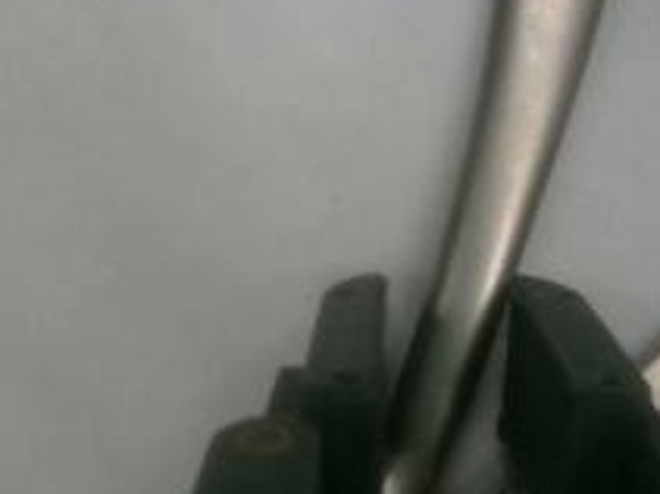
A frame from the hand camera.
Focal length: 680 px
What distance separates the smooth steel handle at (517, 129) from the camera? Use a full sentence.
The distance between the lens and the smooth steel handle at (517, 129) is 9.5 cm.
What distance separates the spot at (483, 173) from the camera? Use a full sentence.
The distance between the lens and the spot at (483, 173) is 9.2 cm.
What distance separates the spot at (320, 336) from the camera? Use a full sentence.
The distance between the lens and the spot at (320, 336) is 8.0 cm.
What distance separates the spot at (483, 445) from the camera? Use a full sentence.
The distance between the lens and the spot at (483, 445) is 9.9 cm.
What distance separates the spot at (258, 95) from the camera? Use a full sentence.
The distance between the lens and the spot at (258, 95) is 11.4 cm.
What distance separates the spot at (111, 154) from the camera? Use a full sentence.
The distance between the lens and the spot at (111, 154) is 11.6 cm.
